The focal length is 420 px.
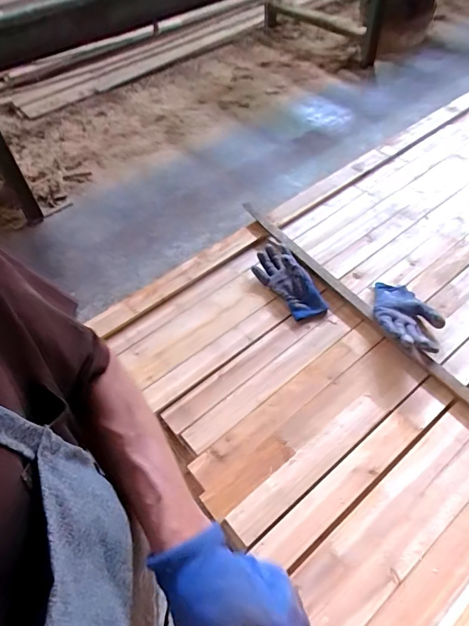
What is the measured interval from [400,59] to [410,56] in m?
0.049

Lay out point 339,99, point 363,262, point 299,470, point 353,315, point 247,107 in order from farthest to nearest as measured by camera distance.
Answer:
1. point 247,107
2. point 339,99
3. point 363,262
4. point 353,315
5. point 299,470

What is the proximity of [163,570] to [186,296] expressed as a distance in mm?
742

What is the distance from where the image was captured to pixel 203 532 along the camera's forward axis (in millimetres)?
355

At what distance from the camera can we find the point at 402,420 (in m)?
0.794

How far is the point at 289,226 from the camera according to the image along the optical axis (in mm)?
1138

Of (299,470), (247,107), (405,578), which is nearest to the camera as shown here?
(405,578)

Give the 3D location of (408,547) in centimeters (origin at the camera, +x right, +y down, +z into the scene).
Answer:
(27.5, 37.0, 66.6)

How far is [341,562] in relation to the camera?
0.662 metres

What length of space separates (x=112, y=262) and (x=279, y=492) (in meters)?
1.655

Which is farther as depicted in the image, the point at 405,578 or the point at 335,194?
the point at 335,194

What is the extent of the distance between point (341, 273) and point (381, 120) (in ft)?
4.735

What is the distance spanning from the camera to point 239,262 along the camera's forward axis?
1054mm

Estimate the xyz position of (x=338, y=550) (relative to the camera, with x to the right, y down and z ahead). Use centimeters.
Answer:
(16.7, 37.9, 67.3)

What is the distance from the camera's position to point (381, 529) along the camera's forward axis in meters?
0.685

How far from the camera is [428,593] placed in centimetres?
62.6

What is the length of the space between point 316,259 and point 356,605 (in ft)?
2.383

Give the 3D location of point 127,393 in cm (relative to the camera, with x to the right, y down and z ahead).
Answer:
(-10.7, 8.0, 42.1)

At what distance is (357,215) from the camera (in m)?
1.157

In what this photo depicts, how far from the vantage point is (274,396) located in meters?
0.839

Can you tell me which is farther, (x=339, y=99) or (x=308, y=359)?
(x=339, y=99)

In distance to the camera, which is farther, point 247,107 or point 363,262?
point 247,107

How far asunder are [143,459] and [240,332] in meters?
0.568
